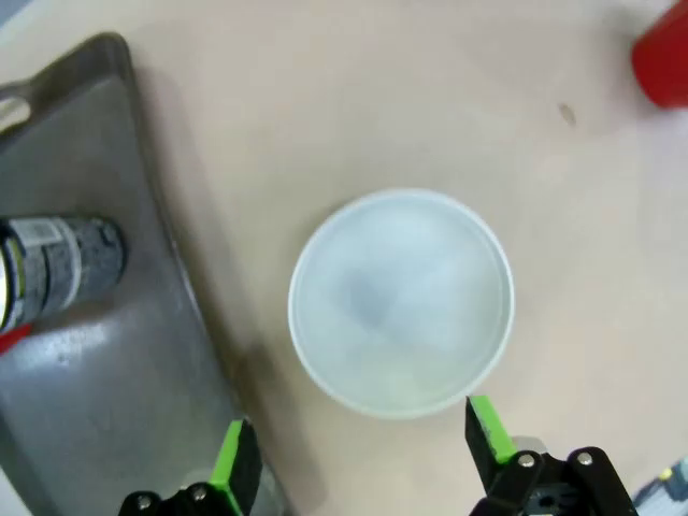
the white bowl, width Probably around 11.2 centimetres.
